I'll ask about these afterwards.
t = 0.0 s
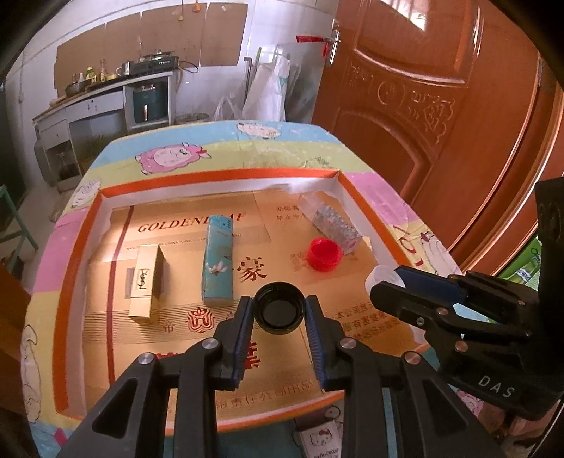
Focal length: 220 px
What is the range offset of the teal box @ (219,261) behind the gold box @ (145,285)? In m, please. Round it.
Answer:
0.03
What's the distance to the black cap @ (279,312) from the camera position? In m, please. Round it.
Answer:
0.12
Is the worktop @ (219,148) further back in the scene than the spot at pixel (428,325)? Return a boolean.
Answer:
true
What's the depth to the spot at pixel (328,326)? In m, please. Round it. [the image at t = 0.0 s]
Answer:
0.09
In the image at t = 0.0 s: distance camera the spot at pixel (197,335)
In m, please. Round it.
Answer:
0.14
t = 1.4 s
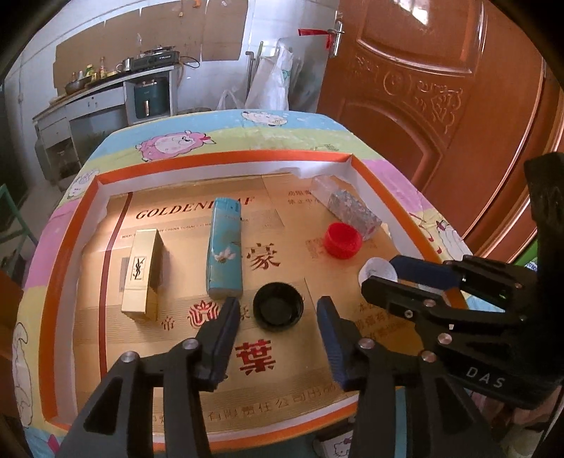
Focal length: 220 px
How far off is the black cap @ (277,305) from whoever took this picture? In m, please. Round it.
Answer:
0.13
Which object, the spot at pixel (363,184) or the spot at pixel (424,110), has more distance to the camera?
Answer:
spot at pixel (424,110)
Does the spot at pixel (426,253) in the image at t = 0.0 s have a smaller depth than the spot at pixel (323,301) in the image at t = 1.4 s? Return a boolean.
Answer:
false
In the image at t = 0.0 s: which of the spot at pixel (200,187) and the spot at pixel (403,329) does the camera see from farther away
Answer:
spot at pixel (200,187)
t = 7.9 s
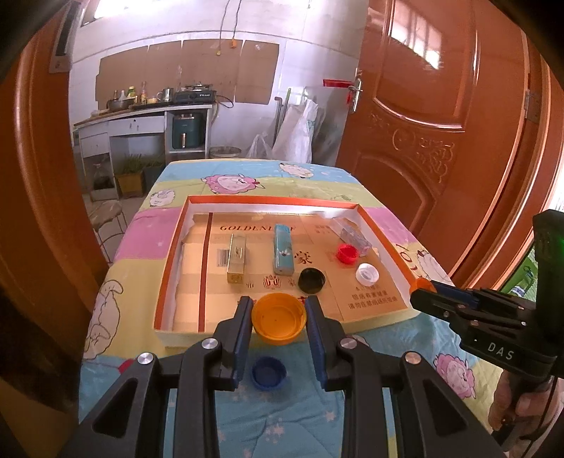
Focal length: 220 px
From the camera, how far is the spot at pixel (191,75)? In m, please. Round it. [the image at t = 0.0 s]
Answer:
1.24
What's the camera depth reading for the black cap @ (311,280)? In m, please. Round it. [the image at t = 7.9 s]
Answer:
0.24
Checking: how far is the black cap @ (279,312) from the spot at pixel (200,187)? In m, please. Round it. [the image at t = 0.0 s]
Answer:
0.17
